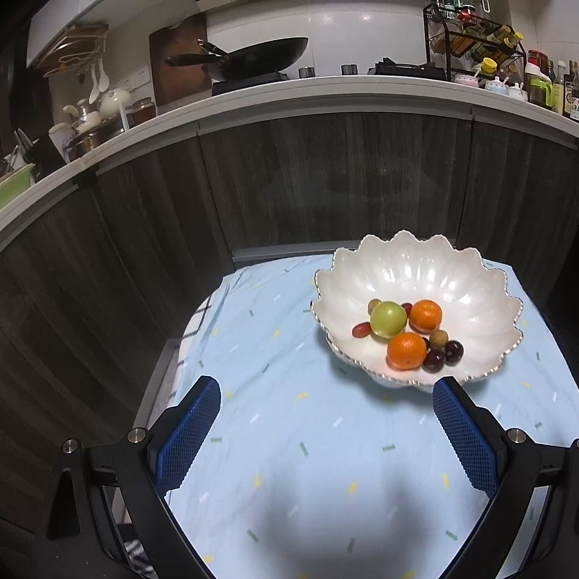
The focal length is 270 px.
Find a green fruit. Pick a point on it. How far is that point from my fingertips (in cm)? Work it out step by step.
Where the fingertips would meet: at (326, 374), depth ≈ 13.1 cm
Green fruit: at (387, 320), depth ≈ 33.7 cm
Forward = object depth - fingertip depth = 33.7 - 13.1 = 20.6 cm
Right of the fingertips ≈ 7.7 cm
Down from the fingertips ≈ -1.3 cm
Total distance = √(forward² + right² + down²) = √(20.6² + 7.7² + (-1.3)²) = 22.0 cm
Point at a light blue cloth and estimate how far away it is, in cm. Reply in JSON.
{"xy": [320, 473], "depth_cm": 24.3}
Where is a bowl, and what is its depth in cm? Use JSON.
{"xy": [400, 270], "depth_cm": 44.1}
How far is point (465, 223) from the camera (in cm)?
60.8
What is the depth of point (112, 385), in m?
0.597
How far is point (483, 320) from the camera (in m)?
0.355
